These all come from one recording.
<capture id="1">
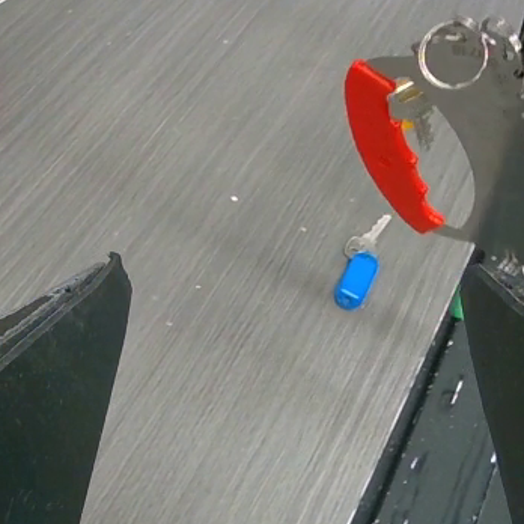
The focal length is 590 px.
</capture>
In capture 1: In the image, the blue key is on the right.
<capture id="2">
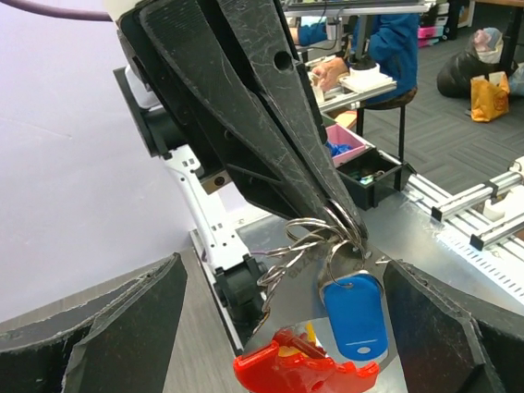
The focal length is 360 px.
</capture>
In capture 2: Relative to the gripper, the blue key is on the right.
